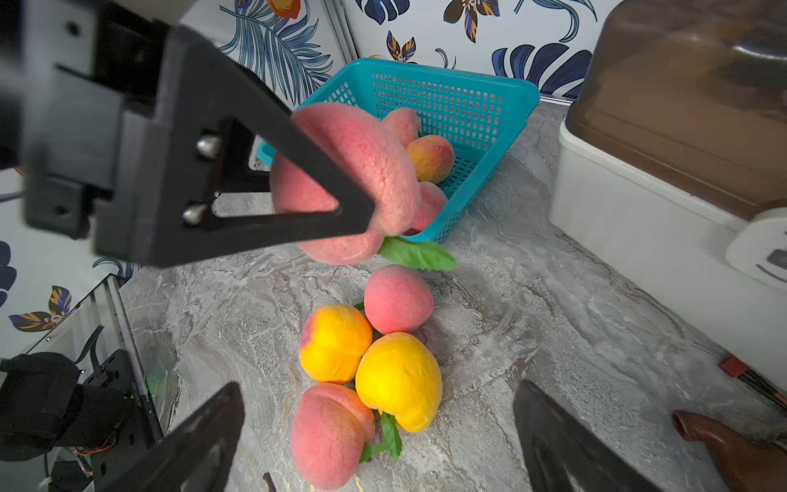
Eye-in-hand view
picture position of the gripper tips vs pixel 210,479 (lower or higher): higher
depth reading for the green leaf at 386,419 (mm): 243
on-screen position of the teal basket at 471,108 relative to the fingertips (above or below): above
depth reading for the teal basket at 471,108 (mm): 403
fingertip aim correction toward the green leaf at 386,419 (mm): right: 3, then down: 152
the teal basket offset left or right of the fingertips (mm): right: 129
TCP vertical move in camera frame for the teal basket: up
